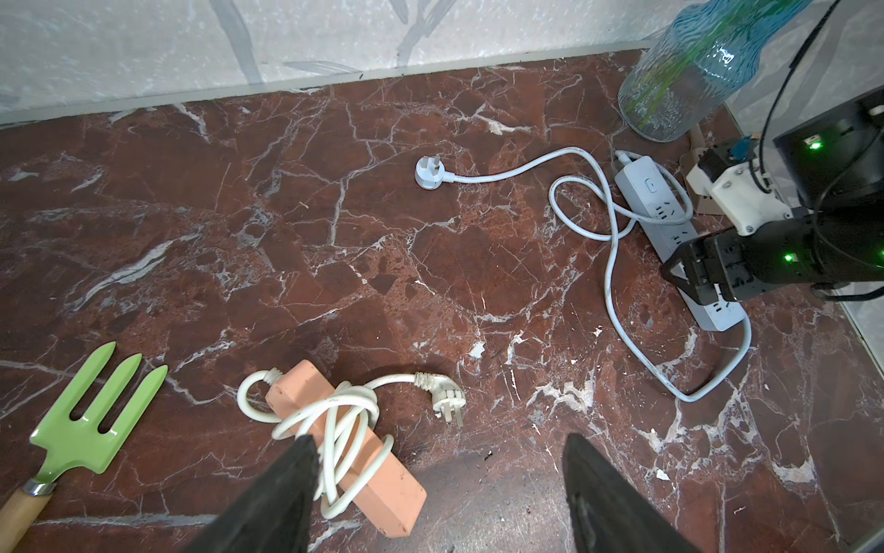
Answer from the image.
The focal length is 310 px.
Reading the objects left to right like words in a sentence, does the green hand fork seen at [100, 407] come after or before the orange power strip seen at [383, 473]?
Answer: Before.
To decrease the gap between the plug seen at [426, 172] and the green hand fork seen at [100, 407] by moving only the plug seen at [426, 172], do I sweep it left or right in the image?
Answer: Left.
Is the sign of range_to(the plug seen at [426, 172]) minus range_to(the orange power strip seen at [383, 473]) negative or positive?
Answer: Positive.
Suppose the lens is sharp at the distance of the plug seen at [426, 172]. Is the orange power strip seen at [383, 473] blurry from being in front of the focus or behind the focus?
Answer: In front of the focus.
